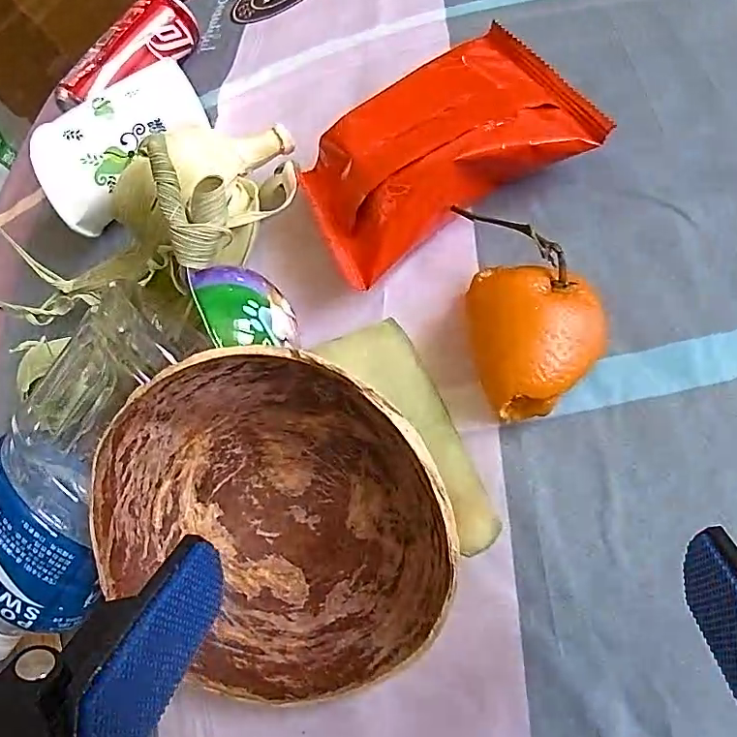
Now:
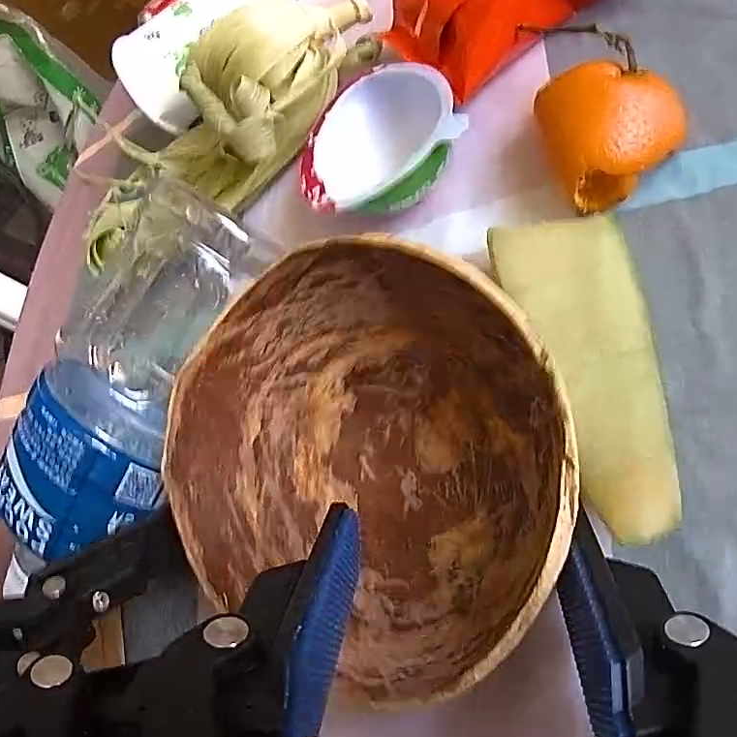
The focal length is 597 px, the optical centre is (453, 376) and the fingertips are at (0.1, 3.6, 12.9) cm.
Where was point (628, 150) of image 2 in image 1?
[553, 377]
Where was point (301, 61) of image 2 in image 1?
[229, 201]
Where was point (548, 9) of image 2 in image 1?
[480, 192]
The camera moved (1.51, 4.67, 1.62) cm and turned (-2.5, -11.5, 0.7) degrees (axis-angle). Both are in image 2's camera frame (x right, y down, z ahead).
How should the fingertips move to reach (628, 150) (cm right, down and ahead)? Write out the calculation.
In image 1: (553, 377)
Lens distortion: too large to triangulate
Depth ≈ 13.3 cm
Right of the camera ≈ 4.2 cm
Down from the camera ≈ -5.5 cm
Offset = (right, down, depth) − fingertips = (4.2, -5.5, 13.3) − (0.1, 3.6, 12.9) = (4.1, -9.1, 0.4) cm
If I closed now, would that point be between the fingertips? no
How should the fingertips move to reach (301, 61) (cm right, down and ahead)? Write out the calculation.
In image 1: (229, 201)
Lens distortion: too large to triangulate
Depth ≈ 18.9 cm
Right of the camera ≈ -5.5 cm
Down from the camera ≈ -11.4 cm
Offset = (right, down, depth) − fingertips = (-5.5, -11.4, 18.9) − (0.1, 3.6, 12.9) = (-5.6, -15.0, 6.0) cm
If I closed now, would that point be between the fingertips? no
